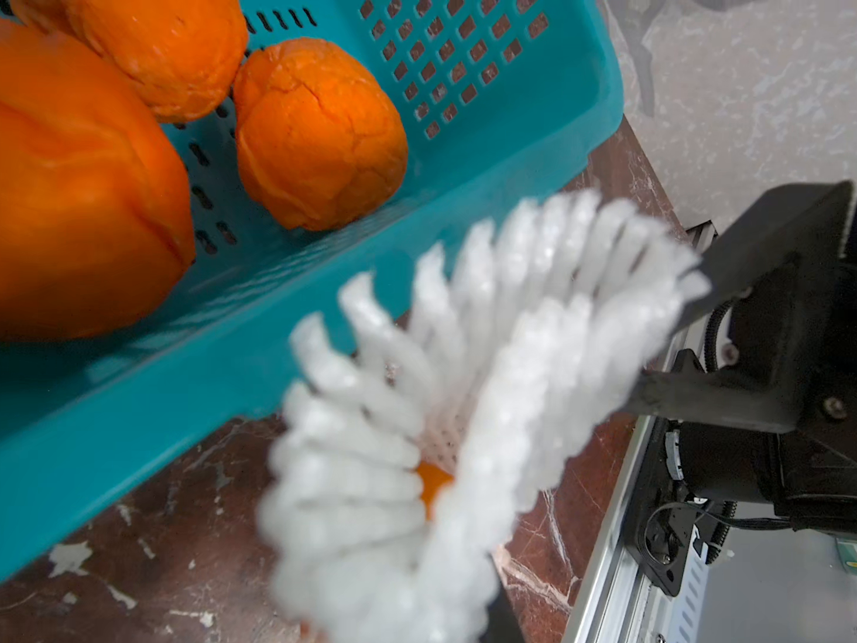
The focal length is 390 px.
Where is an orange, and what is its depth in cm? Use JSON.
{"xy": [319, 127], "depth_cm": 12.9}
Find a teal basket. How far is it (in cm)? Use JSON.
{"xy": [475, 52], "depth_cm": 18.7}
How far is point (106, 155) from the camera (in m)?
0.09
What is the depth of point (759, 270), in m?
0.10
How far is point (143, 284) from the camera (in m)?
0.11
